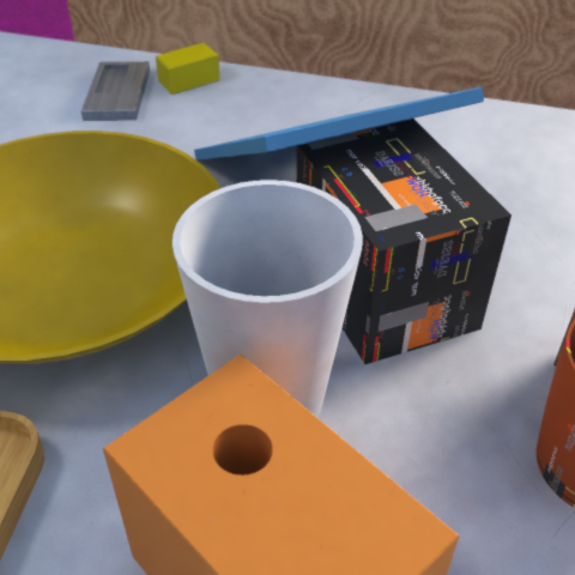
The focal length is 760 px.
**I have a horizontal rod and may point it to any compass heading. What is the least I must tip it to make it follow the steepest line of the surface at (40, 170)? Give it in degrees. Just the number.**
45

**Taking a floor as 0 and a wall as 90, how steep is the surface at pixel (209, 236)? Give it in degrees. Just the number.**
83

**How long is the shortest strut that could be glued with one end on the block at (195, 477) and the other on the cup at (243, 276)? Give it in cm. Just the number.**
0.8

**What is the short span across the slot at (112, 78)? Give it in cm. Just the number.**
1.9

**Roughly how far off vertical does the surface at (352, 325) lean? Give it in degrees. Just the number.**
0

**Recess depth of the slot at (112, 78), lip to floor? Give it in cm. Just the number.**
0.3

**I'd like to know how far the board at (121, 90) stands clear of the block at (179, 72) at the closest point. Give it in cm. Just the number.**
0.9

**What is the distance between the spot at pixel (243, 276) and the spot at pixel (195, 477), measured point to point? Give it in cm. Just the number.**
12.1

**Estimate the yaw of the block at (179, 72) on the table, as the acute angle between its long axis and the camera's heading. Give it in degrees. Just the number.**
59

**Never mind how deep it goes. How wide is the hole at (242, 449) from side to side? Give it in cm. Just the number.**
2.0

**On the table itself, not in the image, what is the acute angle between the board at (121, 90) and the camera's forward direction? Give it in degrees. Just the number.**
0

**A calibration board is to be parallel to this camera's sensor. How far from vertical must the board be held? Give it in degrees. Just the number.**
44

